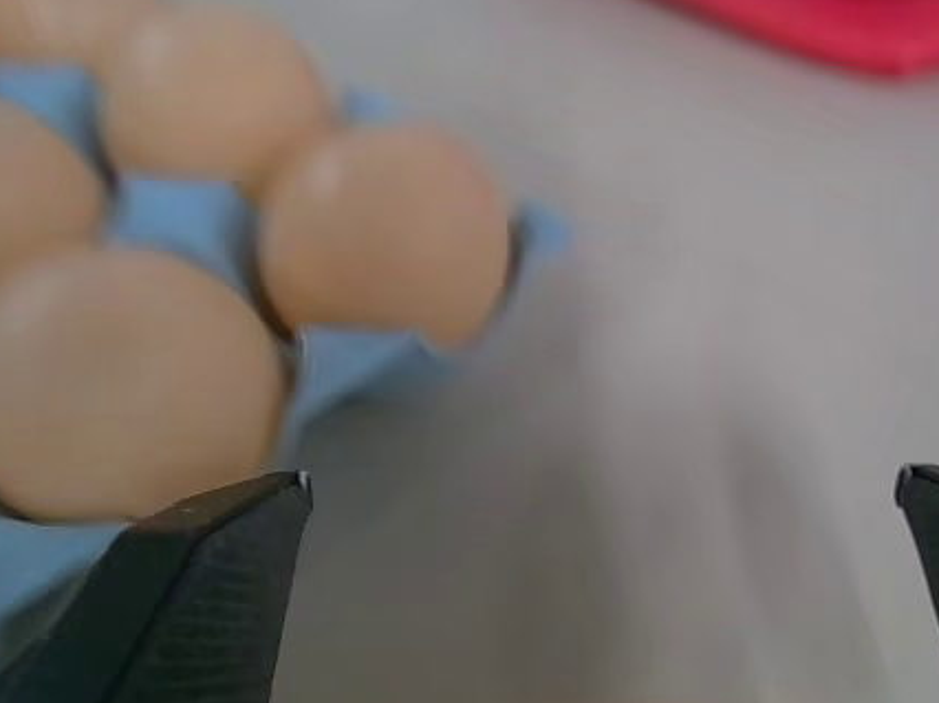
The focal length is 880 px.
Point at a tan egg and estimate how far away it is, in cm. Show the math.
Position in the image: (384, 219)
Edges: (266, 213), (508, 248)
Span in pixels = √((508 - 266)² + (248 - 213)²) = 245 px
Real span ≈ 4.1 cm
Distance = focal length · real span / span in pixels = 880 · 4.1 / 245 = 14.7 cm
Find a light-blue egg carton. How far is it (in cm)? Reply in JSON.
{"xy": [20, 569], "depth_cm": 9.9}
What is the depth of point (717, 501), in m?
0.153
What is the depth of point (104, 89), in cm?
16.0
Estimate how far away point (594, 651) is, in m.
0.133
